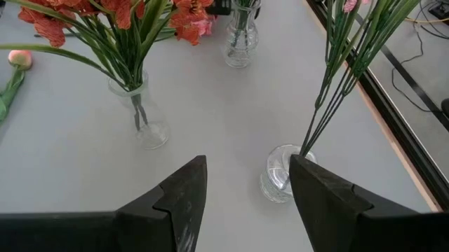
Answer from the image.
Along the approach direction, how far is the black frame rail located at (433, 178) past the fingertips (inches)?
Approx. 9.1 in.
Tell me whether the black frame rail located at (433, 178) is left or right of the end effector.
Right.
